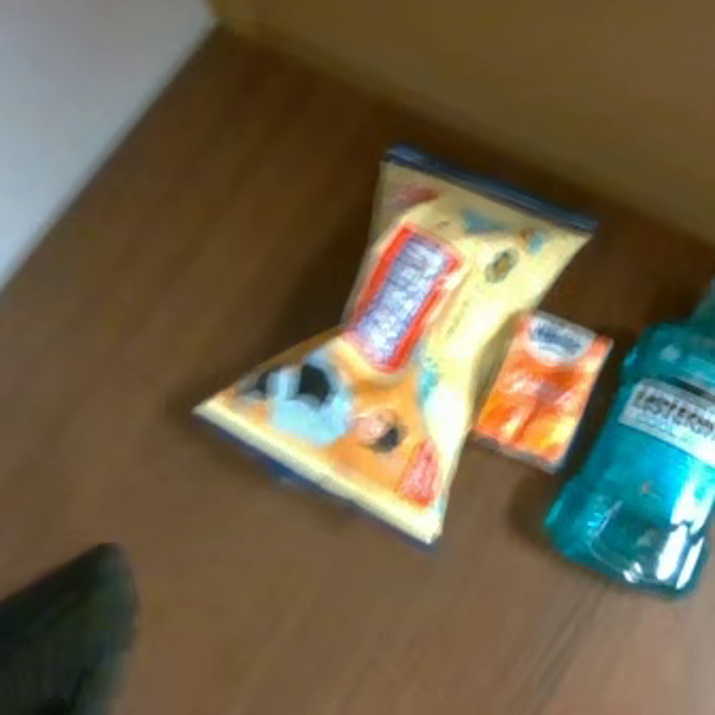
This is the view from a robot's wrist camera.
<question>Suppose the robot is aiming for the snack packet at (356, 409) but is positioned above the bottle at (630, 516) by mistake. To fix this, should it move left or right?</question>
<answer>left</answer>
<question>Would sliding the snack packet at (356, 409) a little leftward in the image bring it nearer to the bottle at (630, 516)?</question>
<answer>no</answer>
